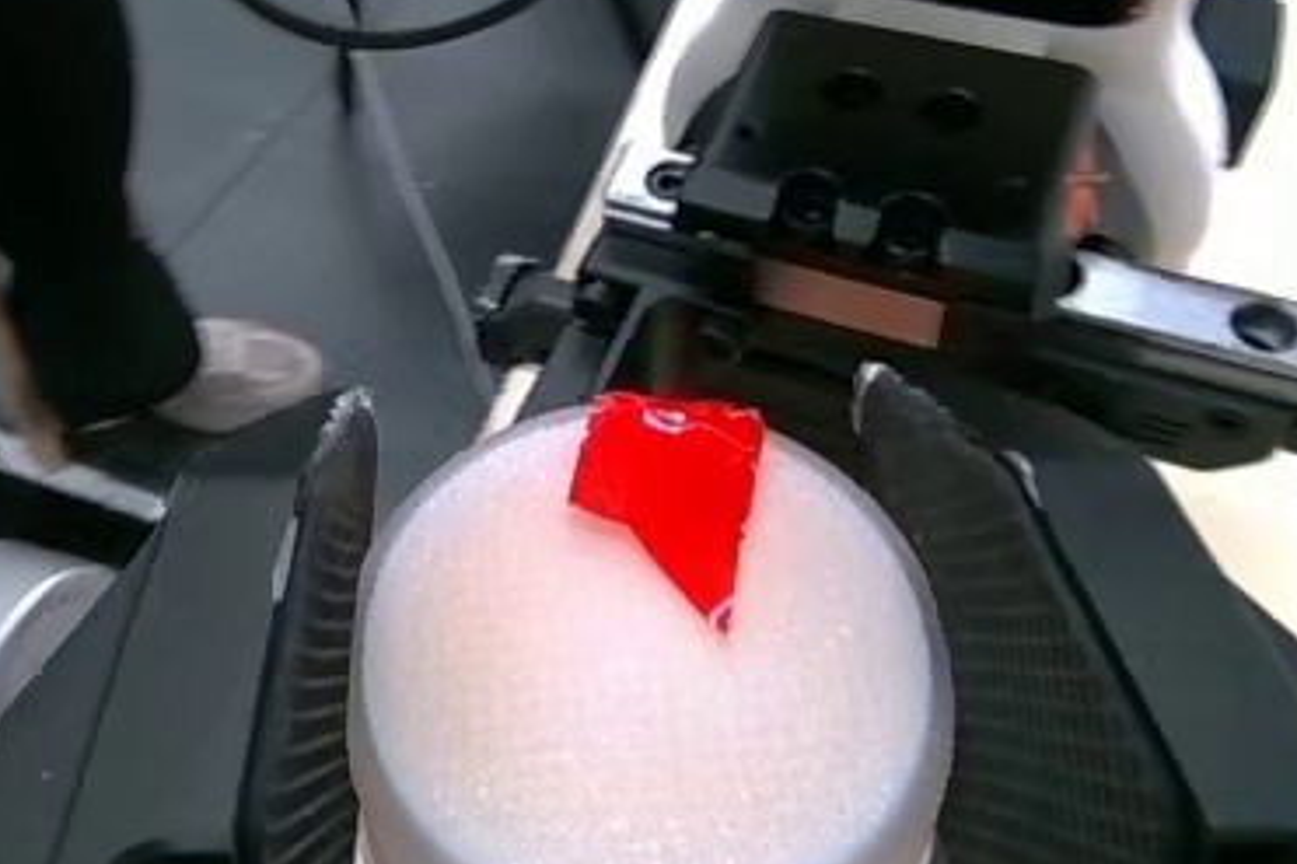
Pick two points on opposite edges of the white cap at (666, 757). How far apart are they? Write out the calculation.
Real size ≈ 3.5 cm
Edge pixels: (350, 714), (939, 794)
Size in pixels = √((939 - 350)² + (794 - 714)²) = 594 px
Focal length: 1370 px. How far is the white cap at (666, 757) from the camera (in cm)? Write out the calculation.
Depth = focal length · real size / size in pixels = 1370 · 3.5 / 594 = 8.1 cm
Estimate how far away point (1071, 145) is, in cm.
12.9
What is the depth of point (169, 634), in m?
0.070
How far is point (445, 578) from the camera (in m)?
0.086
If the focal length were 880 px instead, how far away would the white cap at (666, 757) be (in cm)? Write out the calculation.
Depth = focal length · real size / size in pixels = 880 · 3.5 / 594 = 5.2 cm
